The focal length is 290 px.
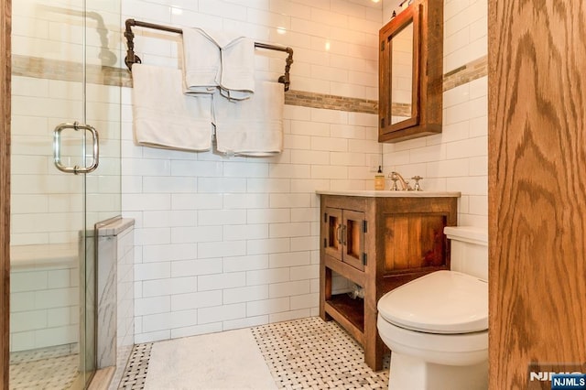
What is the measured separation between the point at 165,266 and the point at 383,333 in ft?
4.31

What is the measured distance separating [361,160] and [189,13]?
1.52 m

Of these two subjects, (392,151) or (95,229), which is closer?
(95,229)

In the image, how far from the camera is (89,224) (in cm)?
134

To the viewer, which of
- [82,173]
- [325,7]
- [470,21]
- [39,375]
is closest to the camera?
[39,375]

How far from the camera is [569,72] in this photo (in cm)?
39

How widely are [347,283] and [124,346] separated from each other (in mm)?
1467

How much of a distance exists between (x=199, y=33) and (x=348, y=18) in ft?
3.70

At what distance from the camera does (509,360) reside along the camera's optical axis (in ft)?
1.54

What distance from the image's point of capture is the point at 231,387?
4.43 feet

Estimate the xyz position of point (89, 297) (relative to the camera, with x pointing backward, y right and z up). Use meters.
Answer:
(-1.30, -0.92, -0.46)

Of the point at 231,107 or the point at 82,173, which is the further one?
the point at 231,107

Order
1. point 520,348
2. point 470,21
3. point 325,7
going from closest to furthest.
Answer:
1. point 520,348
2. point 470,21
3. point 325,7

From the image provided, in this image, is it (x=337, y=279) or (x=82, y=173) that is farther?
(x=337, y=279)

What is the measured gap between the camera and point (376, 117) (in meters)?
2.25

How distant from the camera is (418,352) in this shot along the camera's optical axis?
1.02m

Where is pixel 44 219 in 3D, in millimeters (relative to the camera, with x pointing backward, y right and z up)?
(-1114, -961, -94)

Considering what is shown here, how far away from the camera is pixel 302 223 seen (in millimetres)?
2070

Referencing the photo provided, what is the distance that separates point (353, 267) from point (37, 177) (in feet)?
4.96

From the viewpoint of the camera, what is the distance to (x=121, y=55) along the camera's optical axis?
1.69 meters

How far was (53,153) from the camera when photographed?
45.7 inches

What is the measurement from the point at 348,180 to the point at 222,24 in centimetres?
136

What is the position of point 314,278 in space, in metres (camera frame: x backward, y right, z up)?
(-2.10, 0.16, -0.61)
